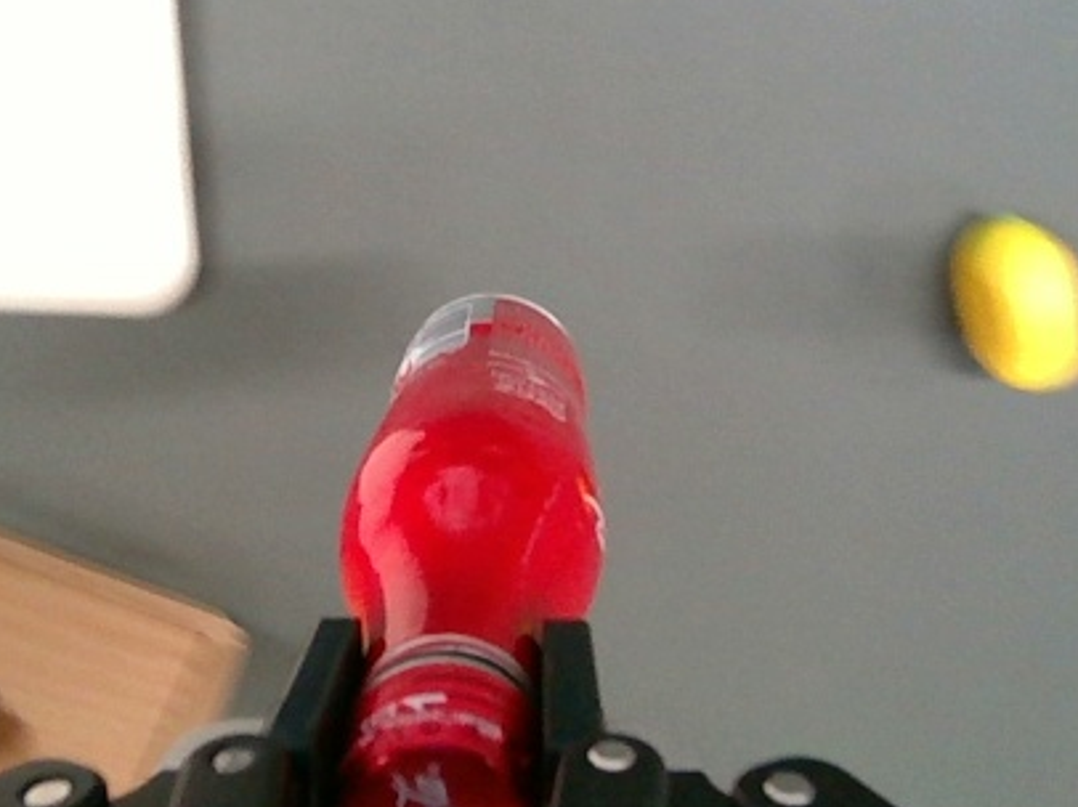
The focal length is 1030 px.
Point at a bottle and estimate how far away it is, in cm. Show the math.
Pixel: (473, 537)
Edges: (347, 599), (589, 603)
Span in pixels = √((589 − 347)² + (603 − 599)²) = 242 px
Physical span ≈ 4.1 cm
Depth = focal length × physical span / span in pixels = 1030 × 4.1 / 242 = 17.5 cm
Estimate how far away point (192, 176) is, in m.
0.487
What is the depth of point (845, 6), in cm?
45.8
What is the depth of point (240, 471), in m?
0.551
